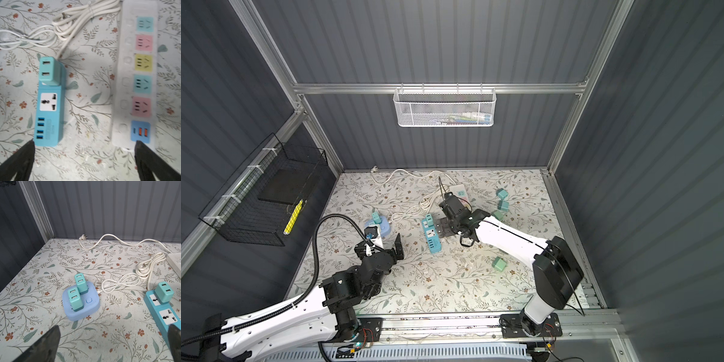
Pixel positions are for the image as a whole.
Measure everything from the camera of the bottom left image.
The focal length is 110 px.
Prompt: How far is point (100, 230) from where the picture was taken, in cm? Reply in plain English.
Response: It's 61.8cm away.

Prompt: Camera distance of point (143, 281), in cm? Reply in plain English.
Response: Close to 36.7cm.

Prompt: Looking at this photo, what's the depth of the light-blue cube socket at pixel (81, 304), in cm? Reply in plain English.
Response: That's 28.8cm.

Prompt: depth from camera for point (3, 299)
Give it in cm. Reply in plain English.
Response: 41.1cm.

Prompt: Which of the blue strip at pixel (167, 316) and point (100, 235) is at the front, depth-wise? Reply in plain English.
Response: Looks like the blue strip at pixel (167, 316).

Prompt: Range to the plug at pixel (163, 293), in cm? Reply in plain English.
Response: Maybe 24.4cm.

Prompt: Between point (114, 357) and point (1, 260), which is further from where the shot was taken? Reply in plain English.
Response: The farther one is point (1, 260).

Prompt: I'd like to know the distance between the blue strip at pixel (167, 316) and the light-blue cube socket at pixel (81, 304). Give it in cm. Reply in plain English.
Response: They're about 22.5cm apart.

